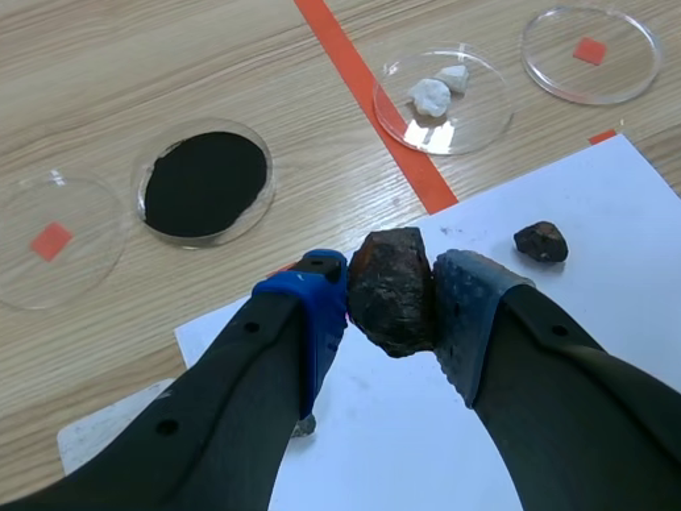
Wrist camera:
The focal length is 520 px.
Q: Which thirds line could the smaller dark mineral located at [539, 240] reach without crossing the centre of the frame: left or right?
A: Right
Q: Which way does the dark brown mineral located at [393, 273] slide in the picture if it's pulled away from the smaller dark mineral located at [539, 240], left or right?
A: Left
